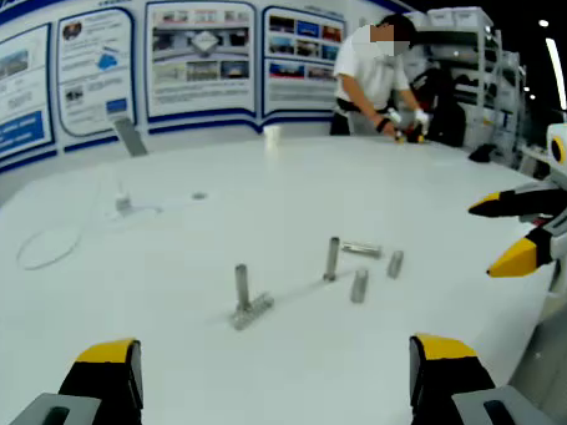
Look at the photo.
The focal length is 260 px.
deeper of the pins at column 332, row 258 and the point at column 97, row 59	point at column 97, row 59
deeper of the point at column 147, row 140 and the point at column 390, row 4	point at column 390, row 4
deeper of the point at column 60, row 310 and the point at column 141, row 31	point at column 141, row 31
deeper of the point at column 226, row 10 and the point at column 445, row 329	point at column 226, row 10
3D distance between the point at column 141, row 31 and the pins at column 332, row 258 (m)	2.25
